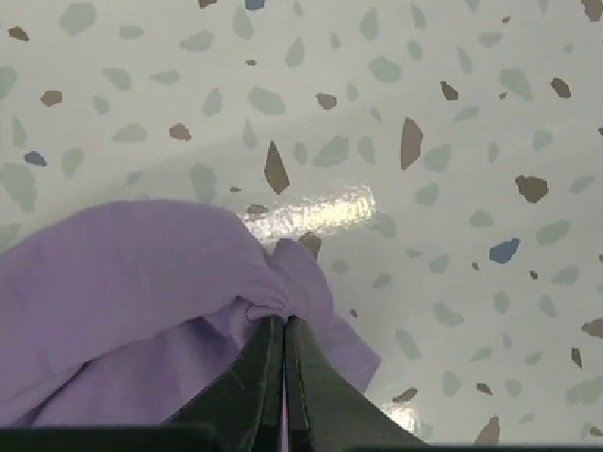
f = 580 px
### Give an estimate of the distance between pixel <393, 201> and pixel <143, 242>. In inches, please.
5.2 inches.

### Does the gap between the lens and pixel <574, 124> exceed 8 inches? (Y/N)
Y.

### How far are pixel <533, 426> and pixel <74, 101> from each other in inches?
11.9 inches.

### In three-dimensional space, how far apart are pixel <574, 124> and pixel <148, 159> in inches?
9.3 inches.

### From this vantage point, how far off is pixel <74, 101> in inches?
11.5 inches.

### Checking: how far is pixel <533, 426> from my camera right now in inches?
12.5 inches.

